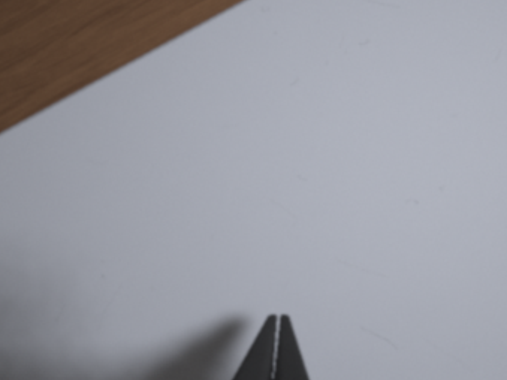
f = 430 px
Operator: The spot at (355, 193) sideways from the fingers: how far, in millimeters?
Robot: Roughly 30 millimetres to the right.
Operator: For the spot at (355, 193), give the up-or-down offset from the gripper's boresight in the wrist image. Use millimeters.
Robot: 32 millimetres up in the tool frame.
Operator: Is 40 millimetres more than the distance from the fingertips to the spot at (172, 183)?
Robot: No
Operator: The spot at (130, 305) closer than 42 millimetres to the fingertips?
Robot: No
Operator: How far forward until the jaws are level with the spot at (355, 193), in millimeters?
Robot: The spot at (355, 193) is 40 millimetres ahead.
